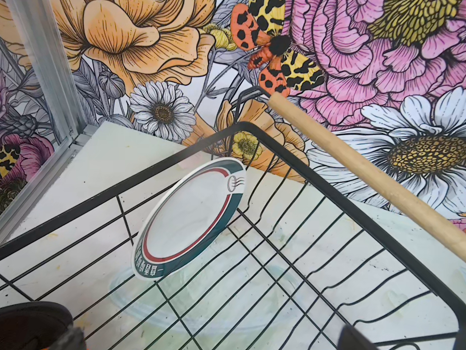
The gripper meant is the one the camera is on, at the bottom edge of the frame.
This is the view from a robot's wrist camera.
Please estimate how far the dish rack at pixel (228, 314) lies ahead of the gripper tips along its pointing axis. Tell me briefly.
Still 18.7cm.

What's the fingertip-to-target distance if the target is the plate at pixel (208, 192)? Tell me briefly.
I'd put it at 23.3cm.

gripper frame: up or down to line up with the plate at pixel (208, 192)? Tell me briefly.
It's down in the gripper's frame.

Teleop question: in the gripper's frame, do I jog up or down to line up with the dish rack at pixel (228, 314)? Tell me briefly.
Shift down.

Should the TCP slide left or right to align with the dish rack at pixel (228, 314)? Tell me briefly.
Right, that's it.

